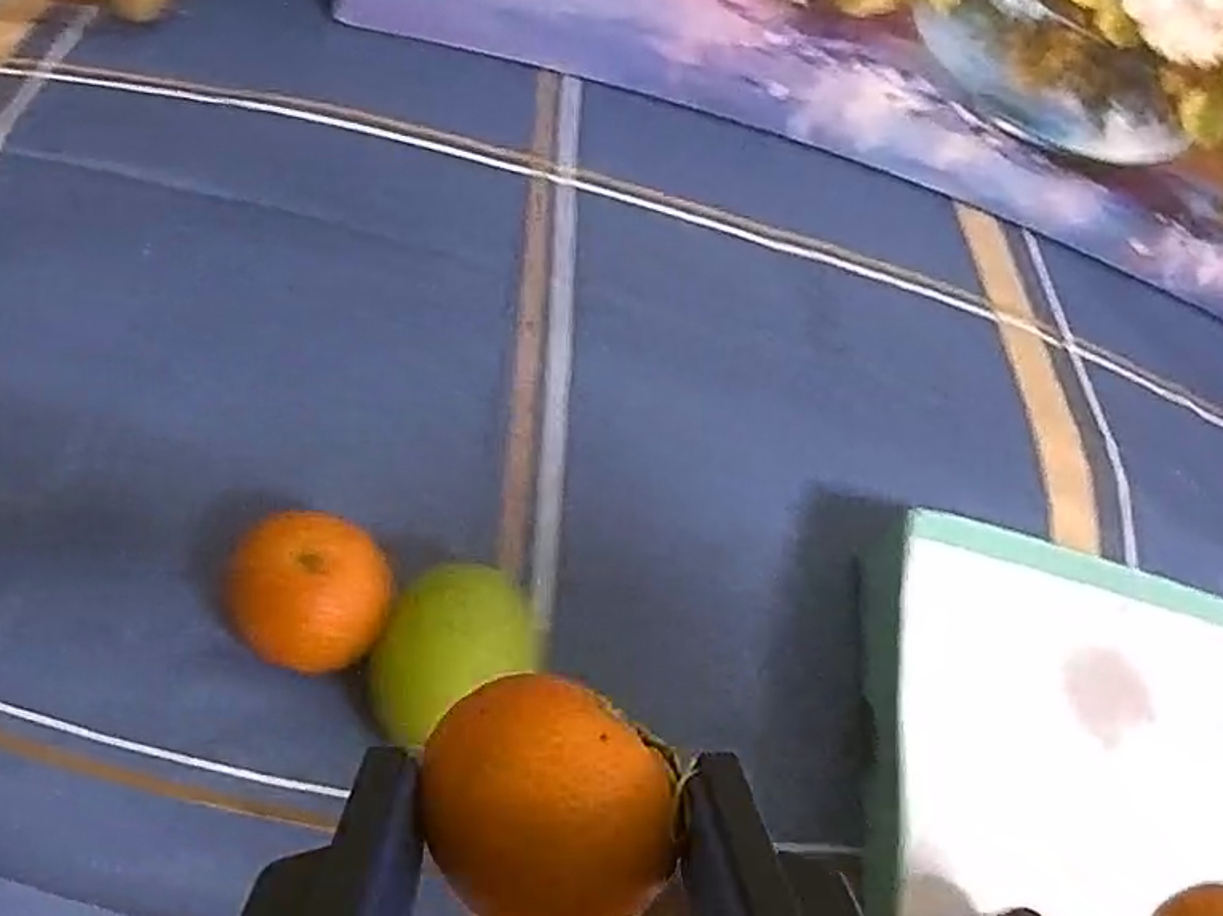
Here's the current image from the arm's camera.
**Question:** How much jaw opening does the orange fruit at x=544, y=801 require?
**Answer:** 3.3 cm

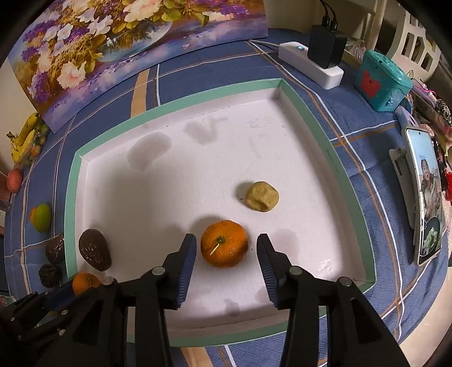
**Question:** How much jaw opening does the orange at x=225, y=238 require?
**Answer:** 3.3 cm

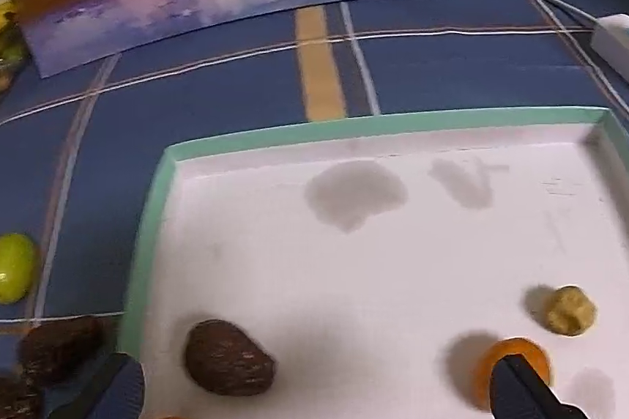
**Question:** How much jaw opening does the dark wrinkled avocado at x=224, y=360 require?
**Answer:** 4.3 cm

